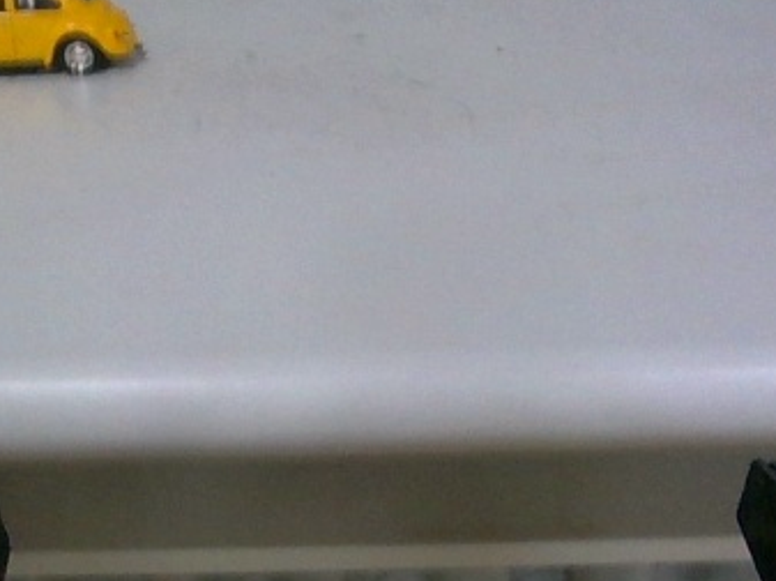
The toy is located 38.2 cm from the end effector's fingertips.
